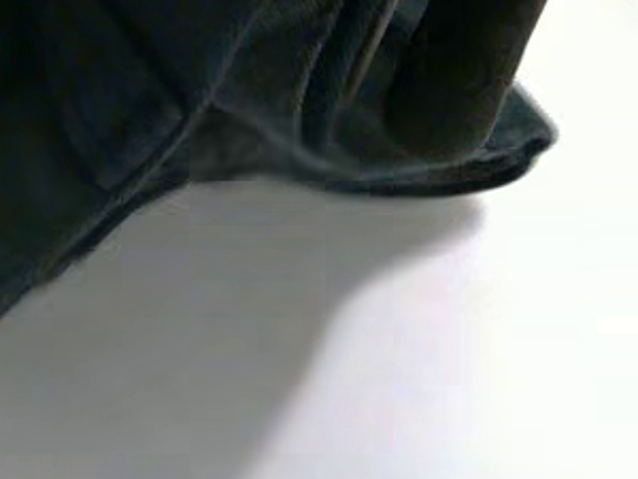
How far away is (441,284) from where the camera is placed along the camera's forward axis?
0.343 metres

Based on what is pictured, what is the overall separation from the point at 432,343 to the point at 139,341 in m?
0.115

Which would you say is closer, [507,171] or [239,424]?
[239,424]

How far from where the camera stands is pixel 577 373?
0.355 m

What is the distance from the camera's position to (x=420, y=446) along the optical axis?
0.990 feet

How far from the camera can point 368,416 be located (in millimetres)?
297

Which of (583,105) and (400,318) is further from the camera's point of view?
(583,105)

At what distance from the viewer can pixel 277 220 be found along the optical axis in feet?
1.043

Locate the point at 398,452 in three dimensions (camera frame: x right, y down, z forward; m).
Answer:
(0.025, 0.070, 0.296)

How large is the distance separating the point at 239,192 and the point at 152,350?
7.4 cm

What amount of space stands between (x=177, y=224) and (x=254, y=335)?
0.047 metres

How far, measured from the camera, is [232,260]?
0.300 m

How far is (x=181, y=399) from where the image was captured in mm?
266

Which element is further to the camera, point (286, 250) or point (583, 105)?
point (583, 105)

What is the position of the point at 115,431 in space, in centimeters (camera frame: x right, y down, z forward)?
(-6.0, 5.7, 25.0)

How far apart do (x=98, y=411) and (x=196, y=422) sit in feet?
0.103

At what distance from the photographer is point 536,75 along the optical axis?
0.452m

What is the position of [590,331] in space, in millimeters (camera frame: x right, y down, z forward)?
(108, 36, 370)

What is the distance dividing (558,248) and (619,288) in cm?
3.2

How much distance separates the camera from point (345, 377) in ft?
0.987

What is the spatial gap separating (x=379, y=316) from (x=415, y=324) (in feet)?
0.051
